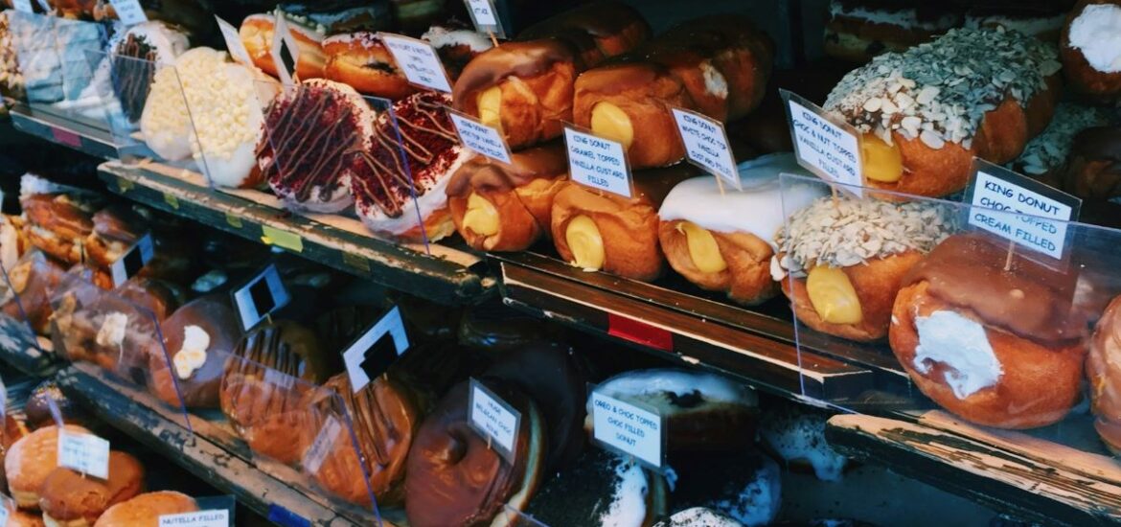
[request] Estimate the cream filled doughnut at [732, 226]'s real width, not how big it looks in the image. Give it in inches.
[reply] 3.9 inches
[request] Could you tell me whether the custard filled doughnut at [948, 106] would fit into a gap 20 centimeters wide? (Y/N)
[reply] Y
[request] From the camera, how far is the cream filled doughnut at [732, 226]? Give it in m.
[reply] 0.991 meters
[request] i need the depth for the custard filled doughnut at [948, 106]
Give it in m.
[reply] 0.903 meters
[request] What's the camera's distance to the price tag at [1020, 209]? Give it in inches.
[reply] 33.5 inches
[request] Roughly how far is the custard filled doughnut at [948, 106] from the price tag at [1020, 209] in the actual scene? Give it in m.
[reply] 0.089 meters
